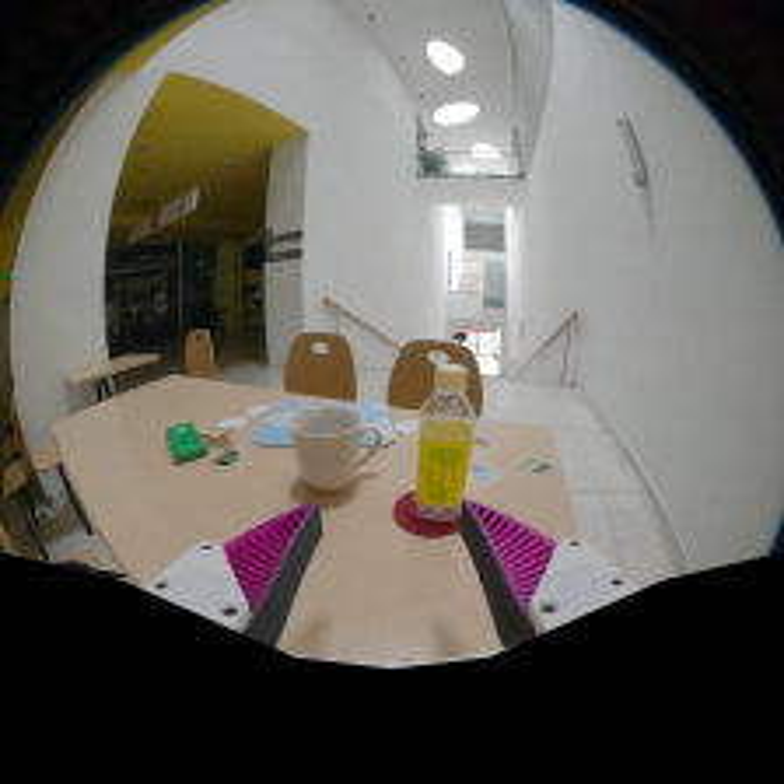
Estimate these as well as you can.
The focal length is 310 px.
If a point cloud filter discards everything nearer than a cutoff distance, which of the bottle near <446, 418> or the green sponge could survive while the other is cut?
The green sponge.

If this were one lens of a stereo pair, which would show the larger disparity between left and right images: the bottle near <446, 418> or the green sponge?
The bottle.

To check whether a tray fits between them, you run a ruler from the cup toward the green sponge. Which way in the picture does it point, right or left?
Left.

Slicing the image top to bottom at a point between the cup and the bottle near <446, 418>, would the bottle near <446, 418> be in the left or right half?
Right.

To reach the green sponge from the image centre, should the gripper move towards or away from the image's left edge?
Towards.

